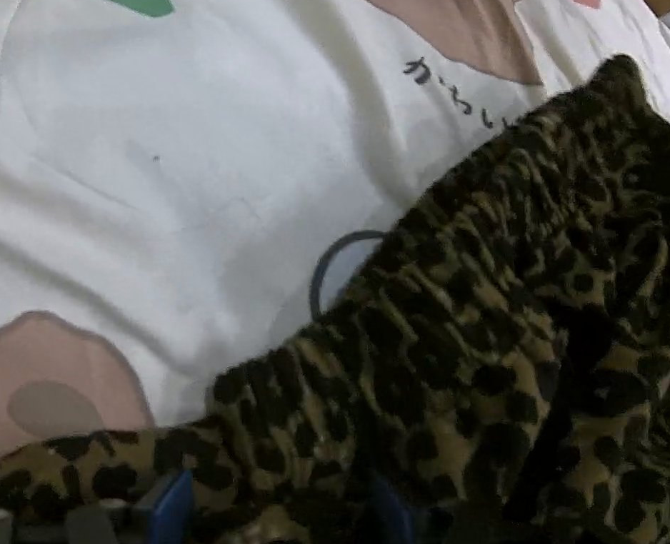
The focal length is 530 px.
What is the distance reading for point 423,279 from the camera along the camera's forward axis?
7.37 inches

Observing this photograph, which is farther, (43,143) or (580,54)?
(580,54)

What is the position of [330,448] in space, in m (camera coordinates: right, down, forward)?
(-0.001, 0.055, 0.157)

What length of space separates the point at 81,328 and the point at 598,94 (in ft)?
0.960

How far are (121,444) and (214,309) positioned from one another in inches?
2.31

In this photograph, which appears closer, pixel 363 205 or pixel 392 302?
pixel 392 302

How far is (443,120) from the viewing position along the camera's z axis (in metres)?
0.267

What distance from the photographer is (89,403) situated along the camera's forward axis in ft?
0.506

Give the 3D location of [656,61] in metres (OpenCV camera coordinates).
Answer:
(0.371, -0.257, 0.489)

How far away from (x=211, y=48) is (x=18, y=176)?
0.333 feet

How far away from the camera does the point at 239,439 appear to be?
5.95 inches

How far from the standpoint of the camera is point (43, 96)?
0.173 metres

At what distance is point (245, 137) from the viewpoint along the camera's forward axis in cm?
20.6

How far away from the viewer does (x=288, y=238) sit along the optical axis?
20.1 centimetres

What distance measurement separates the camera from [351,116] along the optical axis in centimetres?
23.4

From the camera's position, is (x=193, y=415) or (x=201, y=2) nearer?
(x=193, y=415)

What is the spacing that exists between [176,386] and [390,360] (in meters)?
0.073

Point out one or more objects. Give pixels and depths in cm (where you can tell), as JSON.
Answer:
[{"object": "leopard-print garment", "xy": [485, 340]}, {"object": "bear-print bedsheet", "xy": [71, 140], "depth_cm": 17.3}]
